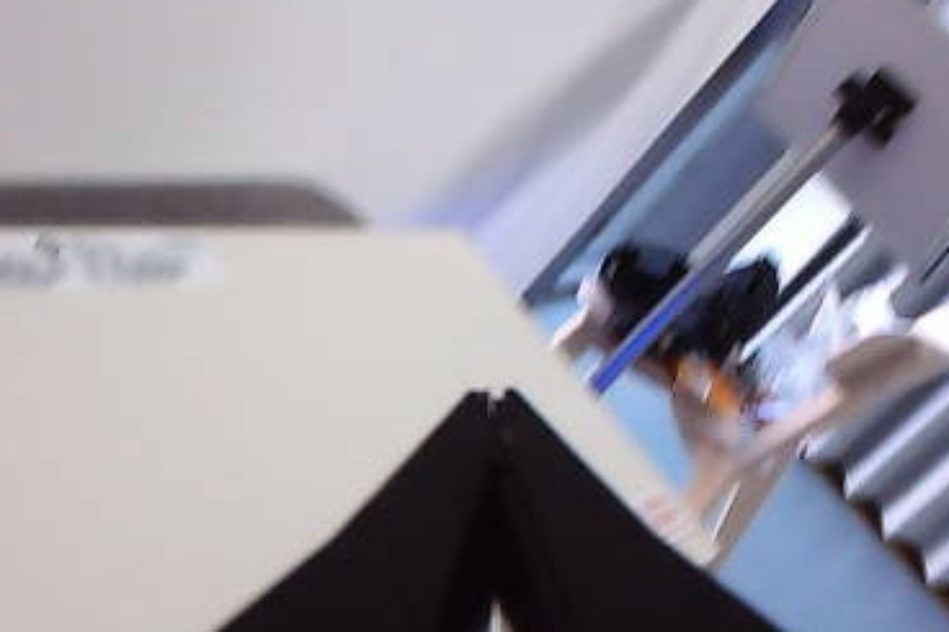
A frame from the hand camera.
1. Determine whether the oven at 37,426 is positioned to the right of the gripper in the frame.
No.
2. Quick check: fingertips to the oven at 37,426, along the approach axis, how far in meters? Round it. Just the number.
0.20
